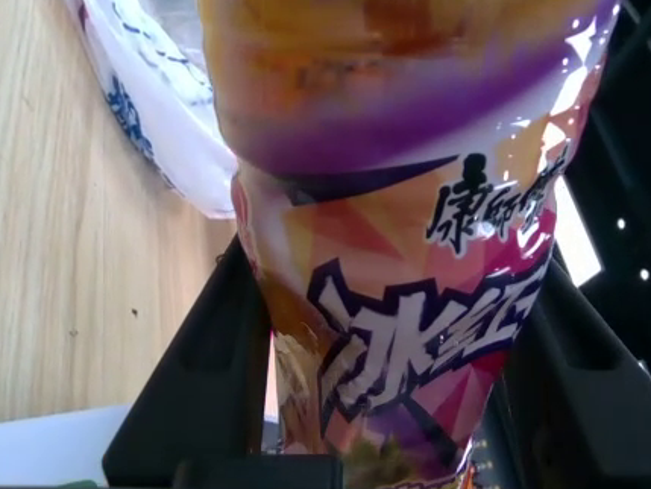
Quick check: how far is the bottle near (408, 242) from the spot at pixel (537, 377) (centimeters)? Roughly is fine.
4 centimeters.
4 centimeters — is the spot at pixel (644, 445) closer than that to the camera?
Nope.
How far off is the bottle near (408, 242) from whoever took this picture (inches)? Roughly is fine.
3 inches.
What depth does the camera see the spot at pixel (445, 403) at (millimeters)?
89 millimeters.
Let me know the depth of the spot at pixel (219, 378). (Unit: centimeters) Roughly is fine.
8 centimeters.
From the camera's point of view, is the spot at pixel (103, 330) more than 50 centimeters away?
Nope.
